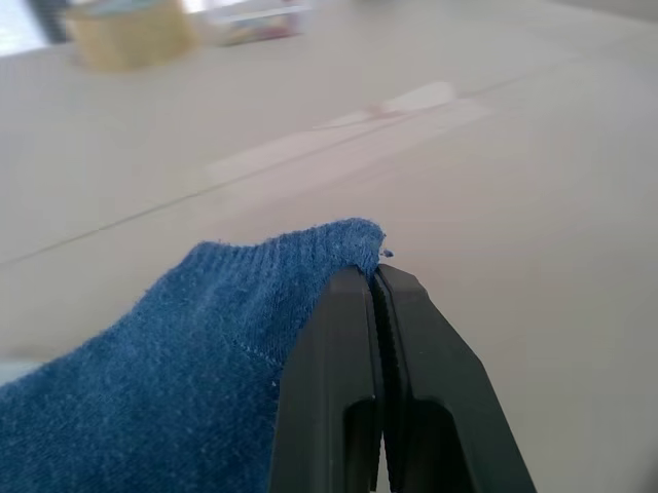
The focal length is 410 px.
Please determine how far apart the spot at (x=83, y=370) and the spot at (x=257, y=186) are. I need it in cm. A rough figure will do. 13
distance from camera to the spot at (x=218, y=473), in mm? 89
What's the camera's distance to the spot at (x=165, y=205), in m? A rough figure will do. 0.22
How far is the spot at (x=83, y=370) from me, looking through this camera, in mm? 115
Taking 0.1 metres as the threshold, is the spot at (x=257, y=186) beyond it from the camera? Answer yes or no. yes
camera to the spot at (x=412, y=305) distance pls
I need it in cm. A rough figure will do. 8
